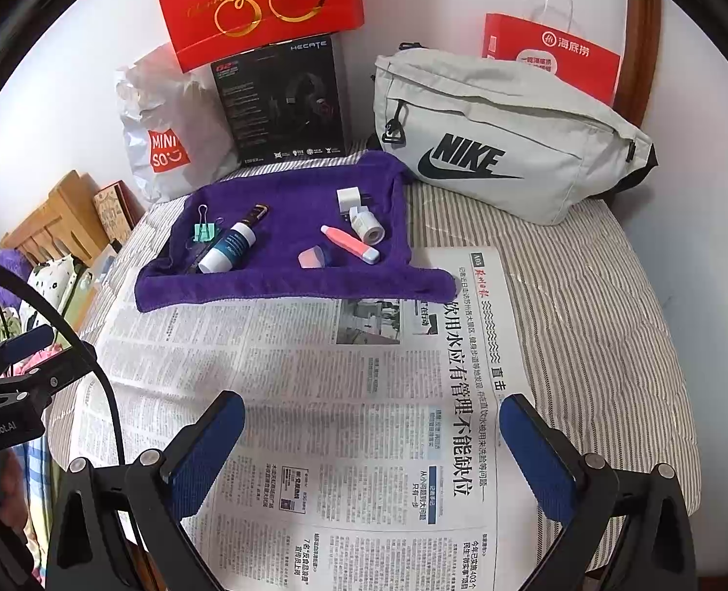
From the viewpoint of this photo, point [285, 428] is 0.23 m away.
From the viewpoint of this photo, point [272, 385] is 0.26 m away.
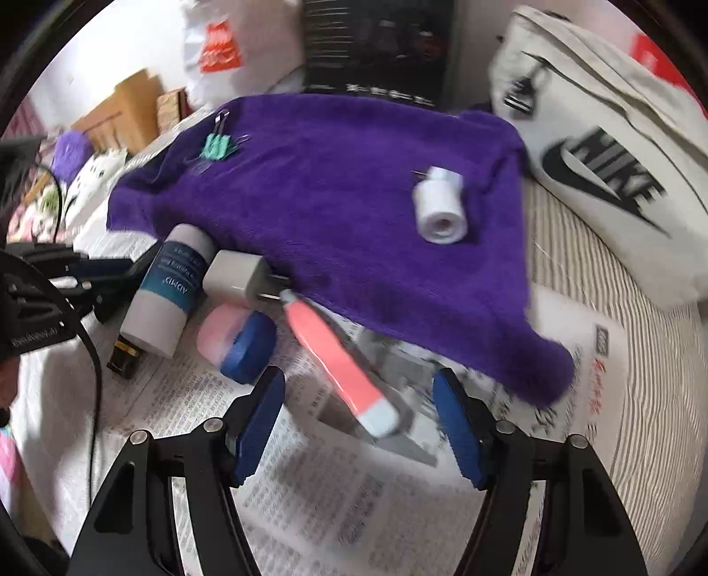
From the viewpoint of this photo, point [427, 84] is 0.26 m away.
From the viewpoint of this photo, point [355, 274] is 0.11 m away.
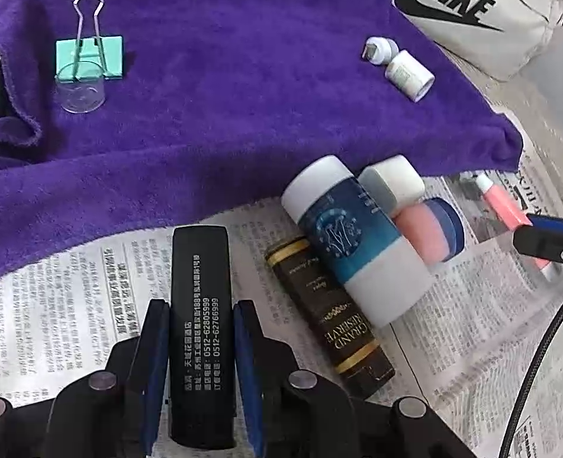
From the viewpoint of this photo, point [289, 447] is 0.07 m away.
From the viewpoint of this photo, point [231, 103] is 0.20 m away.
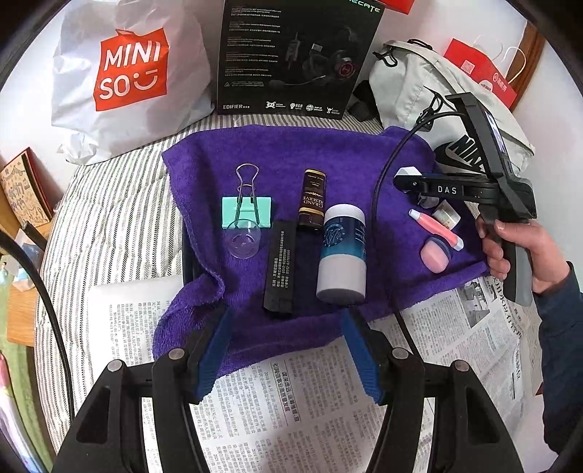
From the viewpoint of this photo, point [128, 130] is 0.18 m away.
From the viewpoint of this photo, point [237, 354] is 0.12 m away.
